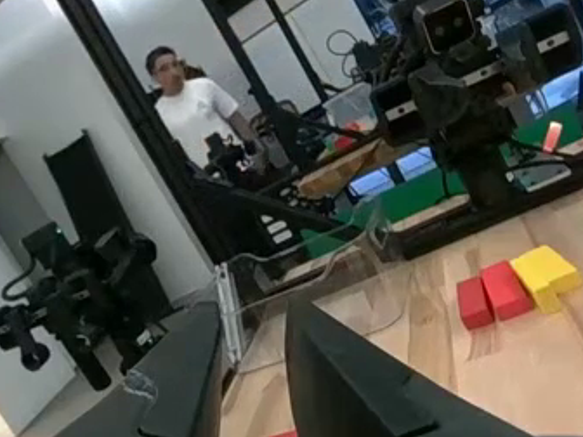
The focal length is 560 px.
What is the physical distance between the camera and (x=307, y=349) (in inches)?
3.56

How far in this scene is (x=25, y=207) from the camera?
4368mm

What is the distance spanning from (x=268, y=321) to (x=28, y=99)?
406.8cm

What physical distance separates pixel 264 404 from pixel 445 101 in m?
0.354

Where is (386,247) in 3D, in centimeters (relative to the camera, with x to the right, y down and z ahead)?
(12.1, 3.8, 76.9)

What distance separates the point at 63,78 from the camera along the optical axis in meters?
4.084

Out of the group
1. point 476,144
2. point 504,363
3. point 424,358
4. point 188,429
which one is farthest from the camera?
point 476,144

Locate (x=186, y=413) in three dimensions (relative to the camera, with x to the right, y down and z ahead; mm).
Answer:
(-12, 22, 62)

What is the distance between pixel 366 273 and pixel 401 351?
16.2 centimetres

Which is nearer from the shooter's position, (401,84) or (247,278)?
(401,84)

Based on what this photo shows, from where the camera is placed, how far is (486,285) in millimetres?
569

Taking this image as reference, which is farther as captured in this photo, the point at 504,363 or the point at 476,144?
the point at 476,144

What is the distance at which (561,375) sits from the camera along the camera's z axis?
1.396ft

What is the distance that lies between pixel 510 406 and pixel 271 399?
0.262 meters

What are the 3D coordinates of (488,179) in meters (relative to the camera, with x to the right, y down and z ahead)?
(0.239, -0.048, 0.736)

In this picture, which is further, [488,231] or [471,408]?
[488,231]

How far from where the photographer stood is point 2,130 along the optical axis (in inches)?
170.26

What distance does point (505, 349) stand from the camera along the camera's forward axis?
19.13 inches

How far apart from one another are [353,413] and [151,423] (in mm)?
27

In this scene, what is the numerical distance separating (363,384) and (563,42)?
1.852ft

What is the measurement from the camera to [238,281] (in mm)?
821

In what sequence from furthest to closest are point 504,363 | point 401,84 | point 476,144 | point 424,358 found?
point 476,144
point 401,84
point 424,358
point 504,363

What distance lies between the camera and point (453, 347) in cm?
52.6
